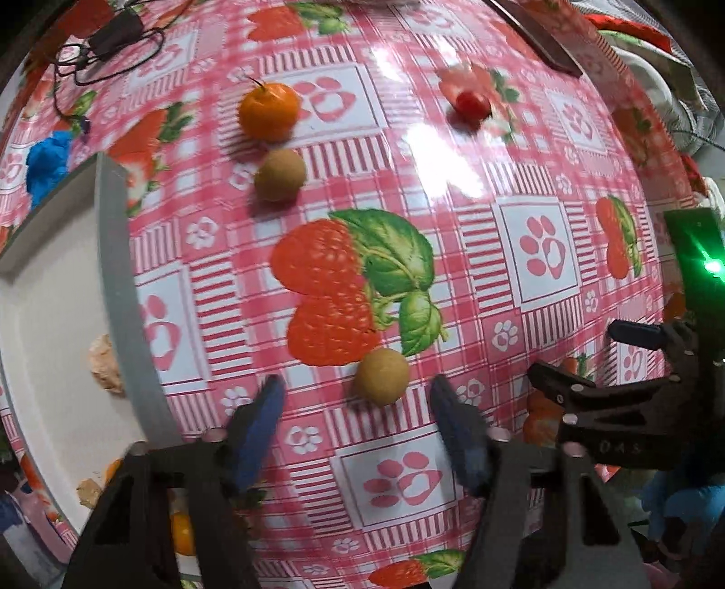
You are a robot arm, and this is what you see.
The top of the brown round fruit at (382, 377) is 2.1 centimetres above the work surface.
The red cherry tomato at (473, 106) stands 1.9 centimetres high.
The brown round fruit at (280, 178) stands 2.2 centimetres high.
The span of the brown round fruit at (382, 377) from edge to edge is 2.4 centimetres.
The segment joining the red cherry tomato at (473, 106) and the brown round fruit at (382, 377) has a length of 17.2 centimetres.
